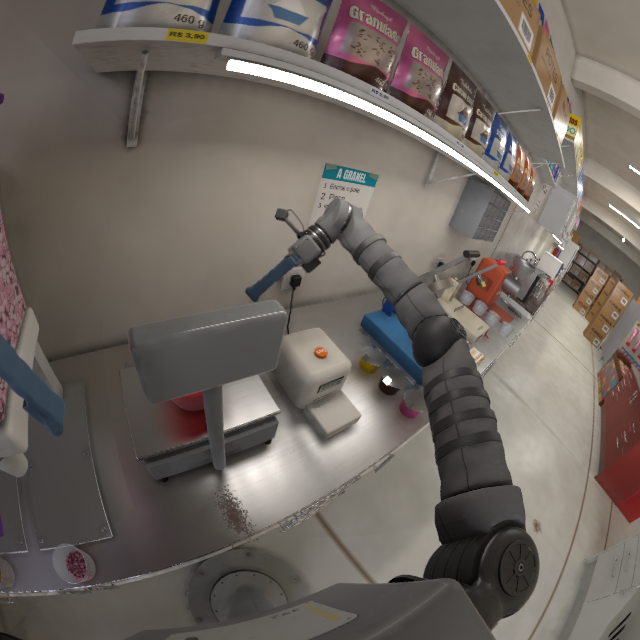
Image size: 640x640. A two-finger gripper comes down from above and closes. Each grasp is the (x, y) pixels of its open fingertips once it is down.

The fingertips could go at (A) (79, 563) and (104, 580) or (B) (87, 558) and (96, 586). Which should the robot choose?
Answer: A

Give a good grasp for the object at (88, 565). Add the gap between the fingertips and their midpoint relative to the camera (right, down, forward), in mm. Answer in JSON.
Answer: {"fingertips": [[89, 585], [90, 546]], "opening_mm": 86, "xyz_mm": [-422, 451, 227]}

